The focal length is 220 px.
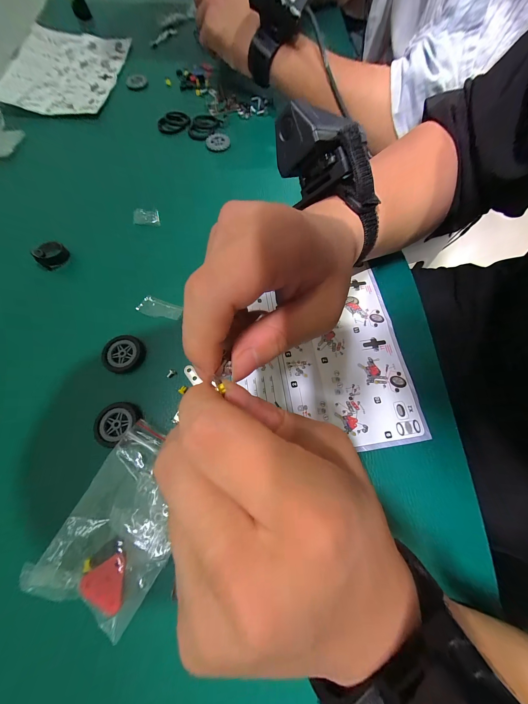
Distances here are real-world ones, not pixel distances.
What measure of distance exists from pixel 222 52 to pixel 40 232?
403 millimetres

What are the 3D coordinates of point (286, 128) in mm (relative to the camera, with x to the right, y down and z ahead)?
(14, -139, 139)

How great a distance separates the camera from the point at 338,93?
0.28 m

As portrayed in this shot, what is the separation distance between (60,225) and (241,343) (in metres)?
0.51

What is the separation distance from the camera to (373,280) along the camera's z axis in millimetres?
248

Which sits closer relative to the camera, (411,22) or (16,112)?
(16,112)

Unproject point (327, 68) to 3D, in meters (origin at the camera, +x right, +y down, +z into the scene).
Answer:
(0.076, -0.337, 0.266)

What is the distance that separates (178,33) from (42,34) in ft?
0.75

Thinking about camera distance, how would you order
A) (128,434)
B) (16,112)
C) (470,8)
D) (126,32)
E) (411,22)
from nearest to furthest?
(128,434) → (470,8) → (16,112) → (411,22) → (126,32)

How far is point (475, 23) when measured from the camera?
0.21 m

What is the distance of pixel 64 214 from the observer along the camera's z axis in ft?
1.28

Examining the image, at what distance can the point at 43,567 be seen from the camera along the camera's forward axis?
0.15m

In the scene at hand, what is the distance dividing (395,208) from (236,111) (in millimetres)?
315

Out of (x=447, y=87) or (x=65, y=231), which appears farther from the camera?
(x=65, y=231)

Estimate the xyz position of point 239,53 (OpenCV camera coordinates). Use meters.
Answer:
(-0.033, -0.404, 0.302)

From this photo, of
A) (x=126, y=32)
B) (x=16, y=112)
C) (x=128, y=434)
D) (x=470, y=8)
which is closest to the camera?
(x=128, y=434)

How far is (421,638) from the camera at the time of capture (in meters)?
0.08

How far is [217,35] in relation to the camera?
297 mm

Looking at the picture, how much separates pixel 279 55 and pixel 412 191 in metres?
0.28

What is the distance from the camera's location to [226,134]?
12.59 inches

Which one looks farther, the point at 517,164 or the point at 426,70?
the point at 426,70

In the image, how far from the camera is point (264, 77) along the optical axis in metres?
0.31

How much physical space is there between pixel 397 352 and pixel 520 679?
7.53 inches
